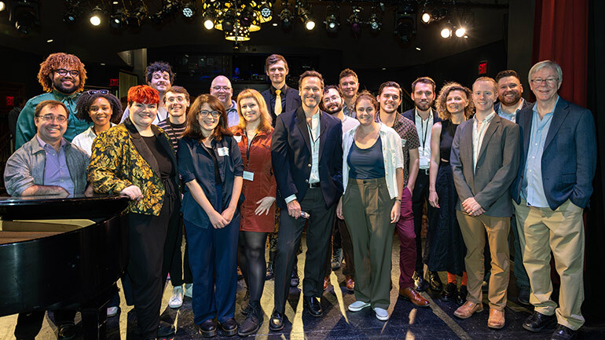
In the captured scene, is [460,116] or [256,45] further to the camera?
[256,45]

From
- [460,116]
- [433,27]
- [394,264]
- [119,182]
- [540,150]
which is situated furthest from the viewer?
[433,27]

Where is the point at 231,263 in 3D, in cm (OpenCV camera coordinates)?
(-54, 71, 302)

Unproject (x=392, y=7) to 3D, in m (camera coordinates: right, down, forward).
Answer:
(2.24, -4.04, 9.91)

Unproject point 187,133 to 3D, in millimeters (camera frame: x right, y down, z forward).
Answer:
(-849, -272, 2939)

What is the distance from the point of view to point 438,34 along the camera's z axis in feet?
40.5

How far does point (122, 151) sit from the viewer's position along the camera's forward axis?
265cm

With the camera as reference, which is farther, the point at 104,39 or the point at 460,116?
the point at 104,39

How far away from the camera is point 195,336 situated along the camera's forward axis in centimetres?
309

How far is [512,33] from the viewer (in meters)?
5.36

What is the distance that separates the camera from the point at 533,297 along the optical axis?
3.19 m

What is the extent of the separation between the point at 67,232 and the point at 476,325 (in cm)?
301

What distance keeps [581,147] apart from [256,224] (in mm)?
2484

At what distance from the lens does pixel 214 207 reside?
2918 millimetres

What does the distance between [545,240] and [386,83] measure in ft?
6.20

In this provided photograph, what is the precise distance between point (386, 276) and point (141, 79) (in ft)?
40.1

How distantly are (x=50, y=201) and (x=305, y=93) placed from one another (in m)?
1.94

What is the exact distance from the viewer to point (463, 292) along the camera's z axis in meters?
3.68

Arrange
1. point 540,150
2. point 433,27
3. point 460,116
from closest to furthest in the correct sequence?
point 540,150 → point 460,116 → point 433,27

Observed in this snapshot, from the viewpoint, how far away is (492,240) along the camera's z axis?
322 centimetres

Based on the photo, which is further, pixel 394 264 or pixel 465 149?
pixel 394 264

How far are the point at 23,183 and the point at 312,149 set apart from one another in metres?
2.06

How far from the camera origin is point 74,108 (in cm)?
367
